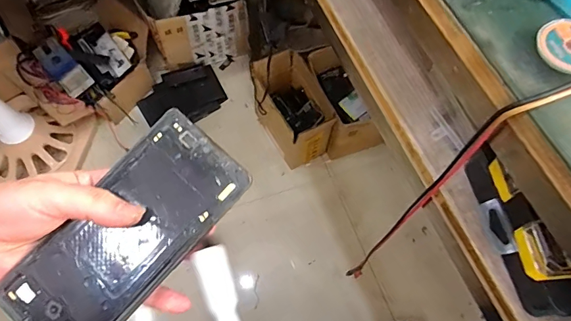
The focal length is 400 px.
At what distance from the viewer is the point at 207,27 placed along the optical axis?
1086 millimetres

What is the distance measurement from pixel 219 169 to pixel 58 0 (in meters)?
1.35

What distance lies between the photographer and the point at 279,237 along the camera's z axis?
1007 millimetres

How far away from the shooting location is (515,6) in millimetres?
310

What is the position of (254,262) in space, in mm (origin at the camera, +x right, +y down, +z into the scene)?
(-78, 250, 977)

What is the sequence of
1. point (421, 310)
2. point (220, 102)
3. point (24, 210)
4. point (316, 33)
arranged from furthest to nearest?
point (316, 33) > point (220, 102) > point (421, 310) > point (24, 210)

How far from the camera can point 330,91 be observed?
1.08 metres

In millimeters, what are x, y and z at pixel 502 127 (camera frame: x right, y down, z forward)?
(157, -24, 303)

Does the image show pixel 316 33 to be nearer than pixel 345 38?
No

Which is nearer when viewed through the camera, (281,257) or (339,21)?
(339,21)

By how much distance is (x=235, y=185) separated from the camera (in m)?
0.26

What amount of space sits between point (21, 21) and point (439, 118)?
4.507 feet

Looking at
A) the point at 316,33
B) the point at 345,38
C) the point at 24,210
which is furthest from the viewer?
the point at 316,33

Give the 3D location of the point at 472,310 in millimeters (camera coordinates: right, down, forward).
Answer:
(433, 349, 951)

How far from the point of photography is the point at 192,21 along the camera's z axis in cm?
105.0

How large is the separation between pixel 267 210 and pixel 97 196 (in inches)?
31.76

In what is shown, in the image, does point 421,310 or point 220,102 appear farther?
point 220,102

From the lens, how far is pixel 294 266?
3.187 ft

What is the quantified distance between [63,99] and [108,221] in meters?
0.96

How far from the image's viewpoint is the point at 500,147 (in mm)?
303

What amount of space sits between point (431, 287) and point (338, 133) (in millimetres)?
424

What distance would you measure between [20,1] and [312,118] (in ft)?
3.37

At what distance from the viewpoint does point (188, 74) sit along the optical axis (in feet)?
3.86
